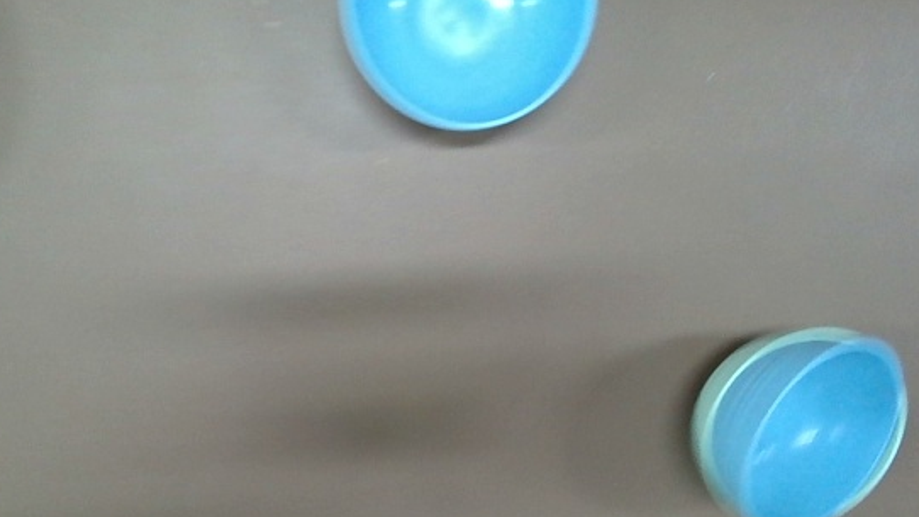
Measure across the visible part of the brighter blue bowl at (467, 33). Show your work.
Actual size ≈ 13.4 cm
Edges: (345, 35), (589, 35)
Size in the image = 589 - 345 = 244 px
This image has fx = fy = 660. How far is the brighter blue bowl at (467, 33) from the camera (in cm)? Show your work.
Distance = focal length * actual size / size in the image = 660 * 13.4 / 244 = 36.2 cm
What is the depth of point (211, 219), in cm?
41.5
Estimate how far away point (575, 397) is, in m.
0.460
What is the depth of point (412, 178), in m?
0.418
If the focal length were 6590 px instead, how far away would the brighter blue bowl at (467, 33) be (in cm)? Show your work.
Distance = focal length * actual size / size in the image = 6590 * 13.4 / 244 = 361.9 cm
